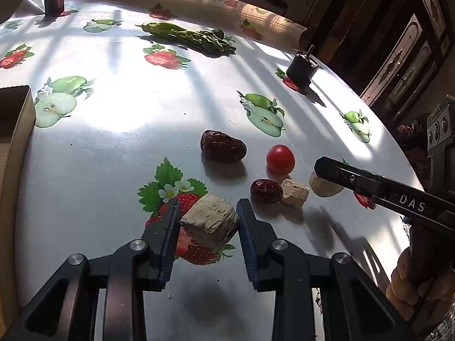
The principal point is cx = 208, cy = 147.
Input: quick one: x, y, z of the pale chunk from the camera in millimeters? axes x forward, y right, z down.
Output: (101, 0, 36)
